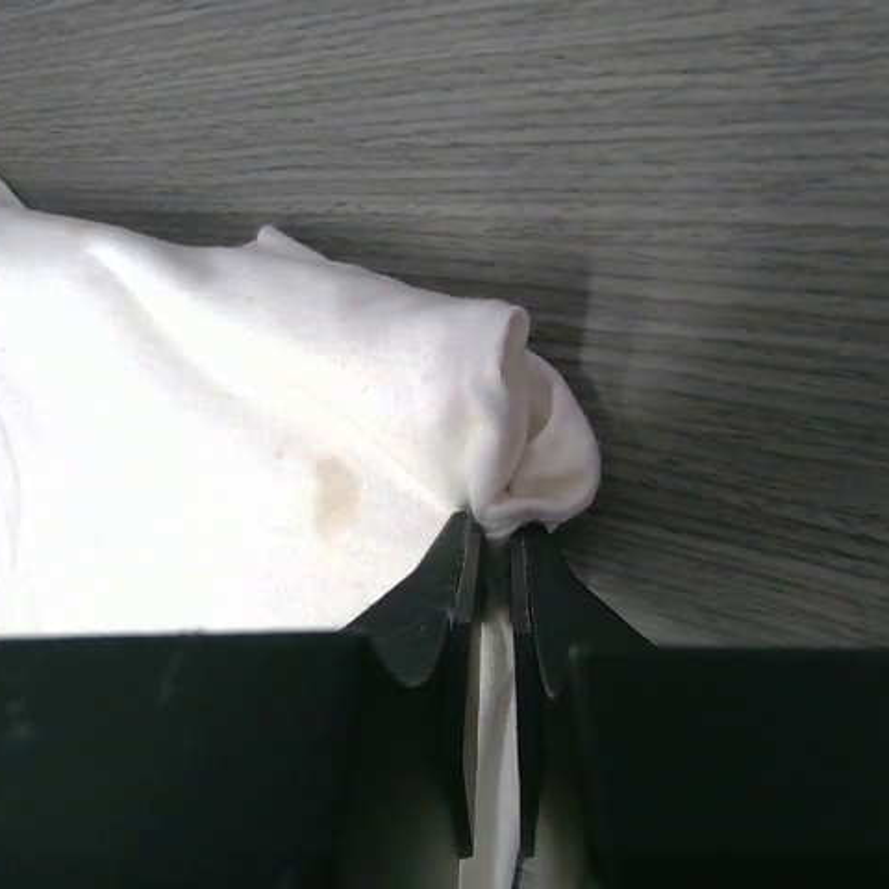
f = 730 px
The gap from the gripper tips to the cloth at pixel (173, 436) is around 8.6 cm.
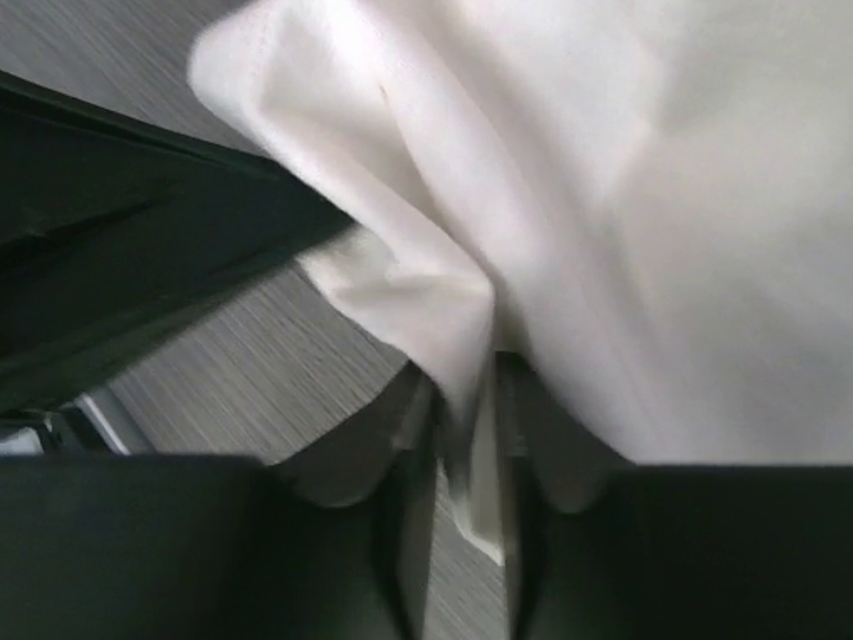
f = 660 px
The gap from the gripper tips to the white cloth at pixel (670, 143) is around 6.6 cm.
